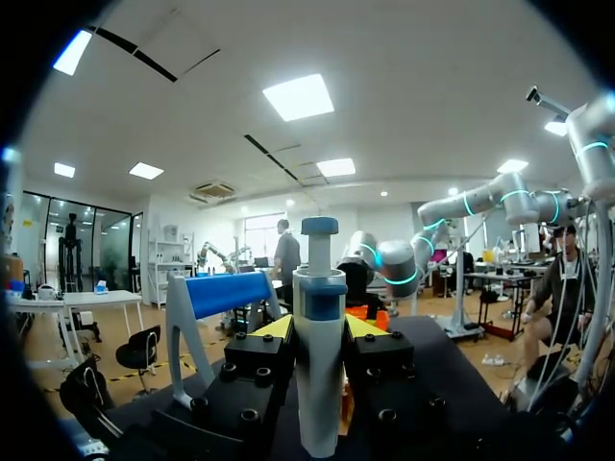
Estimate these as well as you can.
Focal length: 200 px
- I want to know how far the point at (402, 279) is from the pipette at (318, 375).
- 0.5 m
- camera to the point at (223, 164) distance pls
- 3.0 m
- Using depth, how far is the point at (252, 181) from the point at (146, 244)?
- 2.9 m
